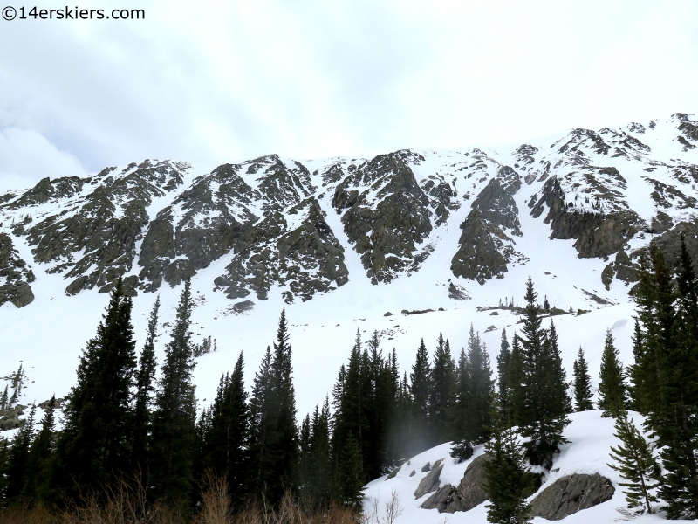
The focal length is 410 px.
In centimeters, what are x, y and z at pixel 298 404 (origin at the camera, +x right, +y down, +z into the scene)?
(-970, 2757, 7994)

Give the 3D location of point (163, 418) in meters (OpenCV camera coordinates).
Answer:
(-12.08, 10.21, 26.95)

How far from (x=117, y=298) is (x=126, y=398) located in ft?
17.9

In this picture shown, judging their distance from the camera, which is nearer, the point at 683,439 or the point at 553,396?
the point at 683,439

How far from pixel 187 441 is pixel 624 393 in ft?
129

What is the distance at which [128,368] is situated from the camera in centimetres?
2216

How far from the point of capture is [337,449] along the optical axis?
40250mm

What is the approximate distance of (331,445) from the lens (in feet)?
143

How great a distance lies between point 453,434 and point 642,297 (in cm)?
2041

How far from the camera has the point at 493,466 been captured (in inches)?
785

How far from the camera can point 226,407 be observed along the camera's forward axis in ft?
111

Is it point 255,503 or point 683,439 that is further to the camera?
point 255,503

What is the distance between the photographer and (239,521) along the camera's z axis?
1927 cm

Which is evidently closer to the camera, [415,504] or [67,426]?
[67,426]

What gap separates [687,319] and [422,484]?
24.9m

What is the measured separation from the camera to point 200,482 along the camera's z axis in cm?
3331

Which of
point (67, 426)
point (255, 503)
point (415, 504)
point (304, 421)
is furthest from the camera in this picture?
point (304, 421)

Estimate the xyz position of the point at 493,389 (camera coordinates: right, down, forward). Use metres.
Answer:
(17.31, 15.22, 49.59)

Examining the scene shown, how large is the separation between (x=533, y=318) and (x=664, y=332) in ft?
47.4

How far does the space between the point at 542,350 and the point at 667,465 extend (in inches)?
649

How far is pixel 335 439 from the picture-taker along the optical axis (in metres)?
42.3

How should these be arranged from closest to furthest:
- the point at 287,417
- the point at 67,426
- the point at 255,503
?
the point at 67,426 < the point at 255,503 < the point at 287,417

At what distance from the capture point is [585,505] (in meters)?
19.8
